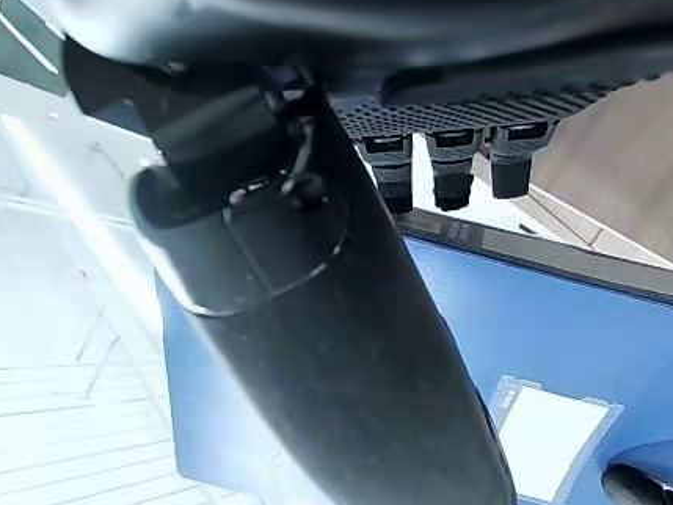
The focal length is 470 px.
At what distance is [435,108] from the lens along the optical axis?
83mm

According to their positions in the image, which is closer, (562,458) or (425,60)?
(425,60)

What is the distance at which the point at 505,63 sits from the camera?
60 mm

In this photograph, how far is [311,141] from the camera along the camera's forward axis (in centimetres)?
6.5

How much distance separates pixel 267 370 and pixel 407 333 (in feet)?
0.076

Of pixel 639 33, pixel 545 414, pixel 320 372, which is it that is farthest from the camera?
pixel 545 414

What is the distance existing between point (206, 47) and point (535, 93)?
0.151ft

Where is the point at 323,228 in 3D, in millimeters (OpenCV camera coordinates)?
(-2, -4, 68)

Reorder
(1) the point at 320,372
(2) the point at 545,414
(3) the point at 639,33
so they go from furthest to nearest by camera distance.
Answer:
(2) the point at 545,414 > (1) the point at 320,372 > (3) the point at 639,33

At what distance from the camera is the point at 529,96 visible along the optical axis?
0.070 metres

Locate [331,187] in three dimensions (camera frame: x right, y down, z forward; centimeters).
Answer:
(-0.1, -0.9, 6.7)

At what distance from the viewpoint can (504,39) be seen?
0.056m

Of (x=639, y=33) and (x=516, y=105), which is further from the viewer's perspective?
(x=516, y=105)

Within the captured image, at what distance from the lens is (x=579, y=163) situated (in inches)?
16.01

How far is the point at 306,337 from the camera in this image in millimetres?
73

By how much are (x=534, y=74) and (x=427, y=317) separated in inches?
1.68

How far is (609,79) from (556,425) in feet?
0.586

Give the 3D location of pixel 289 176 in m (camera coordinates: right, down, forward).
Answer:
(-0.006, -0.010, 0.065)

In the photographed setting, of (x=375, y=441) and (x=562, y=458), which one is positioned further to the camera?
(x=562, y=458)

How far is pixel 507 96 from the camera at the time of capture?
0.233ft

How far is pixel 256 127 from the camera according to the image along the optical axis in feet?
0.204
